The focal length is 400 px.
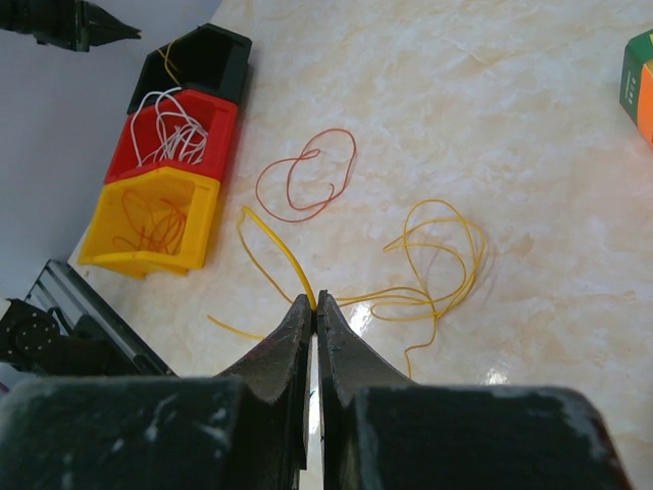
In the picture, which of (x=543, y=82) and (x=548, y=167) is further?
(x=543, y=82)

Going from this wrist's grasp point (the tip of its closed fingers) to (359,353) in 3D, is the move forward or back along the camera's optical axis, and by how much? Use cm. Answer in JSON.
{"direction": "back", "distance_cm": 5.9}

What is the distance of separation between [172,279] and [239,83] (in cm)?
29.1

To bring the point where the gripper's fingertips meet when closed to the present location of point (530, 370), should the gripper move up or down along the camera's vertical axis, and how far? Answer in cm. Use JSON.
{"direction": "down", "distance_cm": 6.9}

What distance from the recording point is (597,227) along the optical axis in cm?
30.1

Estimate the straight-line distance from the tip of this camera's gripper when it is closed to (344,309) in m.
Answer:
0.242

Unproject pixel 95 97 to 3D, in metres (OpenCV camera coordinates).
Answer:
(-0.408, -0.267, 0.699)

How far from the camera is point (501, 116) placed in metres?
0.374

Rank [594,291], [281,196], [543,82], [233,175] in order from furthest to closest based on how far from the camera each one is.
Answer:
[233,175]
[281,196]
[543,82]
[594,291]

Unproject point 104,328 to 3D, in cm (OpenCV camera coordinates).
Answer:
(-31.9, 11.5, 57.1)

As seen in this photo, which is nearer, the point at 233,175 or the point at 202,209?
the point at 202,209

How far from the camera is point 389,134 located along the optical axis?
0.435 m

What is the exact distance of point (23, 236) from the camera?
0.693m

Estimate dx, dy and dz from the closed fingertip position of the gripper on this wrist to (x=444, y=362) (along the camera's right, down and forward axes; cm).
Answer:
(9.9, 7.3, 17.4)

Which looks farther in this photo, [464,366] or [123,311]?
[123,311]

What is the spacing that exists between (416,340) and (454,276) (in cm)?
6.4

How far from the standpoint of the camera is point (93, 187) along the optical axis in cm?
74.7

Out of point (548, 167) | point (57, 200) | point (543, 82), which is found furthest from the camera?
point (57, 200)

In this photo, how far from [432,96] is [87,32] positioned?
44.6cm

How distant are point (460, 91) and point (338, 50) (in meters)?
0.200

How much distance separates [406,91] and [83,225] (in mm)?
649

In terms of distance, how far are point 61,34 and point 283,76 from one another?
28.3 centimetres

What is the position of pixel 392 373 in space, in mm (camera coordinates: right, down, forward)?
(13, 25, 79)

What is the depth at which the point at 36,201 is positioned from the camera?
0.687m

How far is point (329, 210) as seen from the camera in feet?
1.442

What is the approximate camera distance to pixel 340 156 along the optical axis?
1.509 ft

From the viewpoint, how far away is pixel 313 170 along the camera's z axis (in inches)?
18.62
